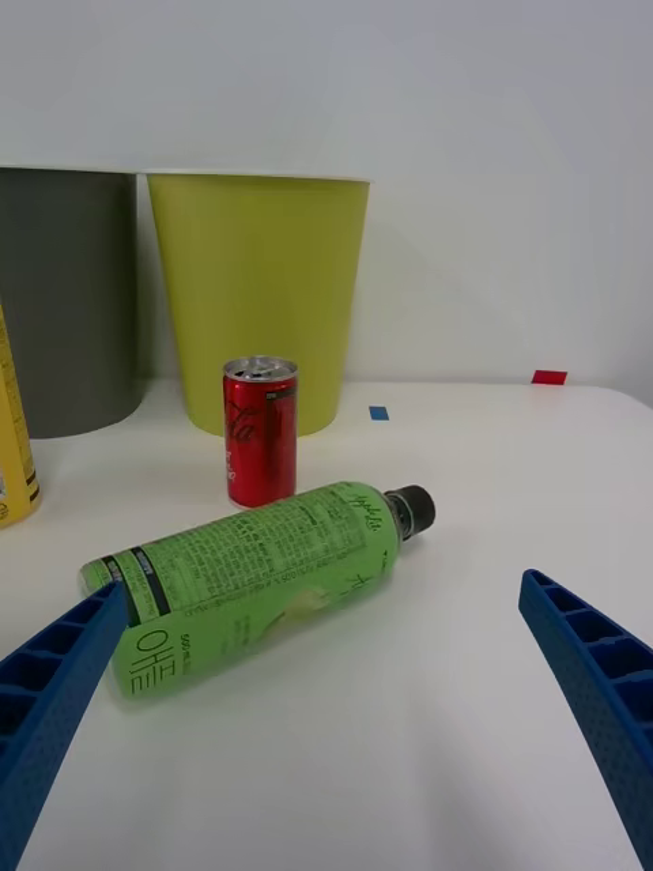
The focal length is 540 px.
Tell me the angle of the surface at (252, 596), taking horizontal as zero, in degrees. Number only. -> 69
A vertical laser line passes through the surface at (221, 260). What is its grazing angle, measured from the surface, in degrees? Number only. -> 9
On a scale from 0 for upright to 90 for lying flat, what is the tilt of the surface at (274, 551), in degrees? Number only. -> 54
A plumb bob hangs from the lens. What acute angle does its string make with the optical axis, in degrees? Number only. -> 65
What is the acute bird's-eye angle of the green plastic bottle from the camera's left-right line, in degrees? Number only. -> 34
